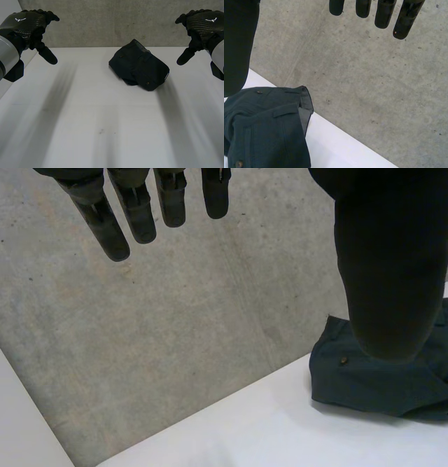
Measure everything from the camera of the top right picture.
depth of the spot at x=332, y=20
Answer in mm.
666 mm

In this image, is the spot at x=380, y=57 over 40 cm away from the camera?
yes

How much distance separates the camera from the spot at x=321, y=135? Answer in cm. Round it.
62 cm

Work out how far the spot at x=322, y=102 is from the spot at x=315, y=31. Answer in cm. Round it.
31 cm

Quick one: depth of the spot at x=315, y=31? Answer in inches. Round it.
27 in

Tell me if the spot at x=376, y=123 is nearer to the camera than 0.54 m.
no

